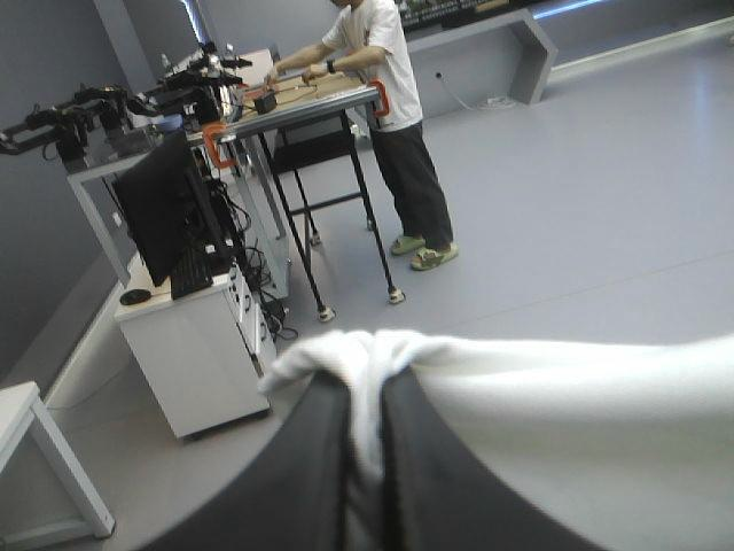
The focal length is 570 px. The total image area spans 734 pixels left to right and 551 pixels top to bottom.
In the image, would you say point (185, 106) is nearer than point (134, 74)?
Yes

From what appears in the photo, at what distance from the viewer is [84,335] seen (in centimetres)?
359.7

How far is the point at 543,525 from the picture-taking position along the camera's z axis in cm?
6.3

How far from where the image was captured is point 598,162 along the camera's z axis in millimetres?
3912

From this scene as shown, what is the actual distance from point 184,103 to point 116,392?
1498 millimetres

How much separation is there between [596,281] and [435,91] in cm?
317.0

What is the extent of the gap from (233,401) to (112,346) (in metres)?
1.346

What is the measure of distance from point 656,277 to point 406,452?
2.853 m

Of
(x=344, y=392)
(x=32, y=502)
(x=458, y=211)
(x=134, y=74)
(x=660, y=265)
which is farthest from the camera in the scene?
(x=134, y=74)

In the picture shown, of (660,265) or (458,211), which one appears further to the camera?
(458,211)

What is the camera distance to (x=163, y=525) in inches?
80.21

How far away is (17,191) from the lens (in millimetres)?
3503

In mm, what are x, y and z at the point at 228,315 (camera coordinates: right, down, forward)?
(-527, 268, 2244)

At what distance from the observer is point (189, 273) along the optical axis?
226.9cm

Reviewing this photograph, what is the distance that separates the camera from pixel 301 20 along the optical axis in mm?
5166

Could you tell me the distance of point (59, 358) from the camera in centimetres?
337.3

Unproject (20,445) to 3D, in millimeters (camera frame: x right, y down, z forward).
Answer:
(-1127, 655, 1888)

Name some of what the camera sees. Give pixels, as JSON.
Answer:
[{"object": "T-shirt", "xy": [551, 414]}]
